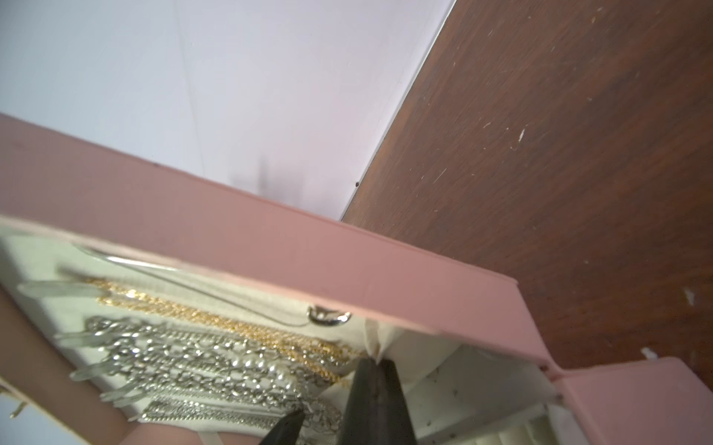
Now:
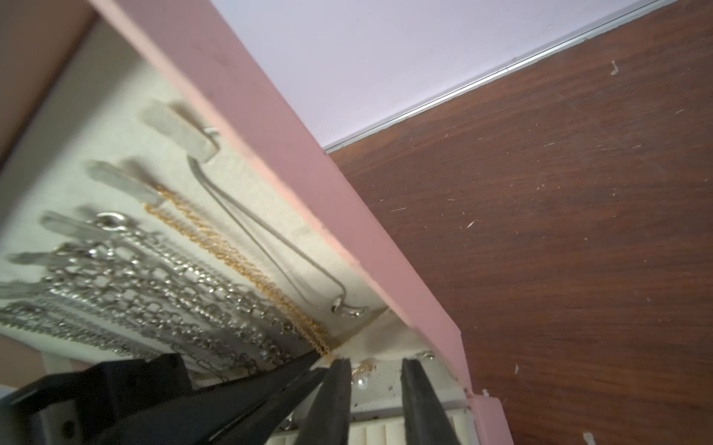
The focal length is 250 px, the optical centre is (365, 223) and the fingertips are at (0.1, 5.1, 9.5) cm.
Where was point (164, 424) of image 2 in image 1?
out of view
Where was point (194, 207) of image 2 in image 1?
[127, 283]
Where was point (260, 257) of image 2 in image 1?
[210, 302]
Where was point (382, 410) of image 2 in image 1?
[456, 425]
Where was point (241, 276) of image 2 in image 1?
[216, 327]
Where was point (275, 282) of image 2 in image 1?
[245, 320]
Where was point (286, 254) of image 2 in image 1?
[226, 286]
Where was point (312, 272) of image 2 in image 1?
[263, 293]
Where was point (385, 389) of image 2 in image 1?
[450, 395]
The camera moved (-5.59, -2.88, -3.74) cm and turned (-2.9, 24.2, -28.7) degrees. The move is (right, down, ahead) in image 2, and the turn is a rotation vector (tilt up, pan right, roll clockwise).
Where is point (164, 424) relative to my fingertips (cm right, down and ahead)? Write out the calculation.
In image 1: out of view, so can't triangulate
Depth ≈ 9.8 cm
Right of the camera ≈ -8.0 cm
Down from the camera ≈ 7.4 cm
Offset = (right, down, depth) - fingertips = (-8.0, 7.4, 9.8) - (0.1, 5.1, 9.5) = (-8.1, 2.3, 0.3) cm
Between the fingers? no
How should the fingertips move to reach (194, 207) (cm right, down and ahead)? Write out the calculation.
In image 1: (127, 283)
Lens distortion: small
Corrected for the turn = (127, 283) rotated by (2.9, -24.2, 28.7) degrees = (-243, 42)
Shift in x = -243 - 194 = -437 px
Pixels from centre = -243 - 365 = -608 px
Depth = (focal length × move right - pixels from centre × move ahead) / shift = (250 × (-5.59) - (-608) × (-3.74)) / (-437) = (-1397.5 - 2273.92) / (-437) = -3671.42 / (-437) = 8.4 cm
Right of the camera = (x - centre x) × depth / focal length = (194 - 365) × 8.4 / 250 = -5.7 cm
Down from the camera = (y - centre y) × depth / focal length = (207 - 223) × 8.4 / 250 = -0.5 cm
Offset = (right, down, depth) - fingertips = (-5.7, -0.5, 8.4) - (0.1, 5.1, 9.5) = (-5.8, -5.6, -1.1) cm
Between the fingers? no
